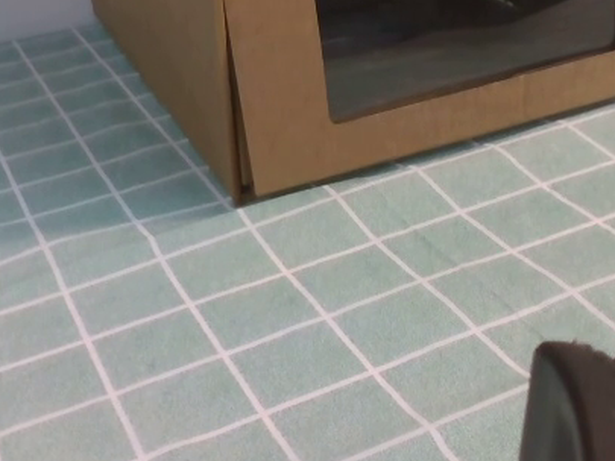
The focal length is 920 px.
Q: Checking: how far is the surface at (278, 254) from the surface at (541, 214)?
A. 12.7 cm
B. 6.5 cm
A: A
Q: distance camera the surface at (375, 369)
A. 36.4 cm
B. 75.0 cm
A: A
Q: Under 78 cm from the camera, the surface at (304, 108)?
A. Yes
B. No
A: A
